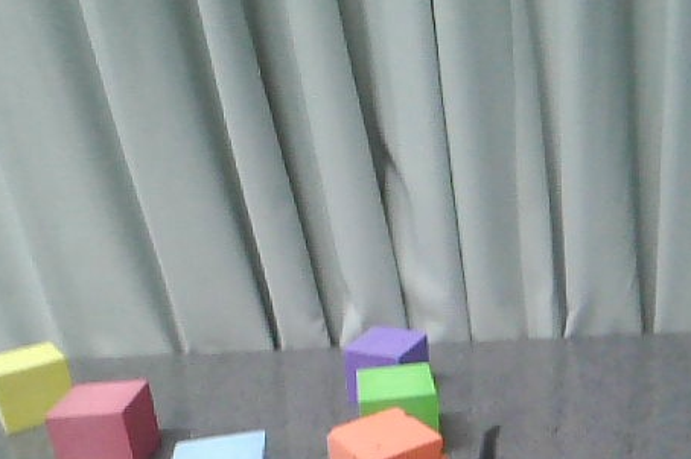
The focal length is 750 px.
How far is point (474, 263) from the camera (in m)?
0.82
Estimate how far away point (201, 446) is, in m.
0.53
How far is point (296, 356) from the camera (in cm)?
83.7
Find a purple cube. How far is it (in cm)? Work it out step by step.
Position in the image: (382, 345)
Opposite edges: (346, 374), (422, 331)
Apparent size = √((422 − 346)² + (374 − 331)²) = 87 px
True size ≈ 8.2 cm
Distance = focal length × true size ÷ apparent size = 750 × 8.2 ÷ 87 = 70.7 cm
